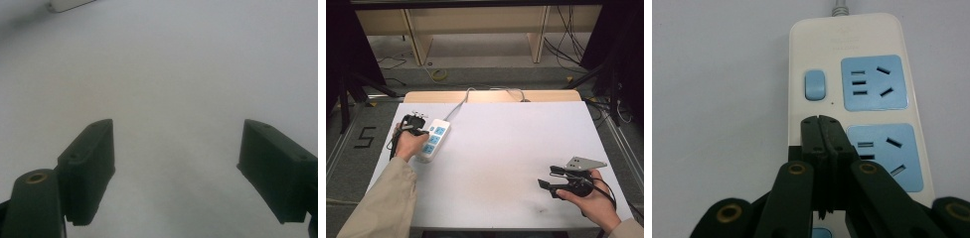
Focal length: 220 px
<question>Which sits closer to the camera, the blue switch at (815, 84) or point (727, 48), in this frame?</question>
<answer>The blue switch at (815, 84), I think.</answer>
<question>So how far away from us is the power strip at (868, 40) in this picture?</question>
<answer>I'd say 13.2 centimeters.</answer>
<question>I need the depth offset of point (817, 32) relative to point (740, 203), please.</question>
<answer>Roughly 7.9 centimeters farther from the camera.</answer>
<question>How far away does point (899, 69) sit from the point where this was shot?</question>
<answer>Maybe 12.4 centimeters.</answer>
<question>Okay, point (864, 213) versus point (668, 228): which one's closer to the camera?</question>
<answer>Should be point (864, 213).</answer>
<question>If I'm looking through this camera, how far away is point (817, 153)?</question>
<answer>Roughly 7.5 centimeters.</answer>
